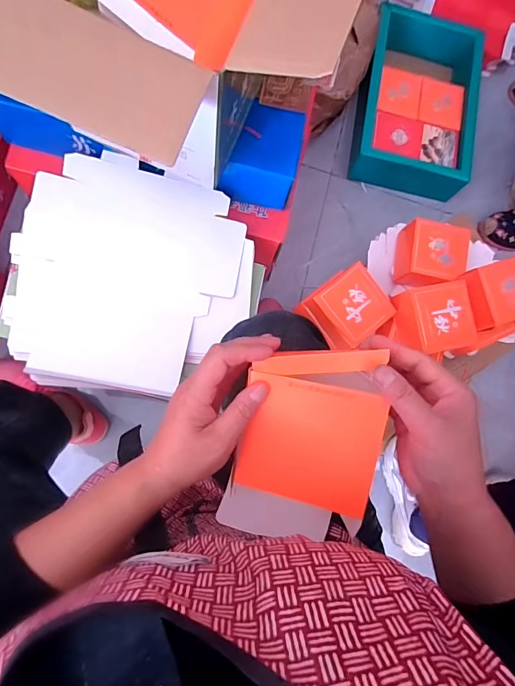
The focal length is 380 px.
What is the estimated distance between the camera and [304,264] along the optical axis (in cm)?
87.9

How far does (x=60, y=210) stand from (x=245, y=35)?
0.370 metres

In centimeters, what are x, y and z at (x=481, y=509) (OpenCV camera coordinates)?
(15.6, 11.7, 25.6)

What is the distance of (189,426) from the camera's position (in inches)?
10.68

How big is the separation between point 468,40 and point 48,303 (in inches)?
42.55

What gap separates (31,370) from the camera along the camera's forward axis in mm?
545

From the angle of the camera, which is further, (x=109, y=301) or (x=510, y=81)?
(x=510, y=81)

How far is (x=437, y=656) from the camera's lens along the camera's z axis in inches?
5.59

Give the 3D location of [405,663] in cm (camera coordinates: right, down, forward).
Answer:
(5.9, 12.9, 14.1)

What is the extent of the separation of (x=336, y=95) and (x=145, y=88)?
0.525 m

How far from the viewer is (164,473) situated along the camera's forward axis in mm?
272

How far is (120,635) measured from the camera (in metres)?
0.151

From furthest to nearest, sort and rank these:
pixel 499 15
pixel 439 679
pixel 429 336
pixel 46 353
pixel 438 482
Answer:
pixel 499 15, pixel 429 336, pixel 46 353, pixel 438 482, pixel 439 679

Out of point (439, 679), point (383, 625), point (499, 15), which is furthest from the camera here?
point (499, 15)

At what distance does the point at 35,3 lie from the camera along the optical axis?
370mm

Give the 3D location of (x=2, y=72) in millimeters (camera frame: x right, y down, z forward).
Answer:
(-222, -233, 357)

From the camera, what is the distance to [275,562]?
0.634 feet

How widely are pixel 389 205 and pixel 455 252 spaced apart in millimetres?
279

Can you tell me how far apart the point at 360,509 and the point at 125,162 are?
602 millimetres

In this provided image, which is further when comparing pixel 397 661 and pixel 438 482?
pixel 438 482

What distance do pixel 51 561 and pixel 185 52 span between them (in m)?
0.526

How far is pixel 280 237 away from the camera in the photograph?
68.2 cm

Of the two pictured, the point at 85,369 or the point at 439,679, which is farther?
the point at 85,369
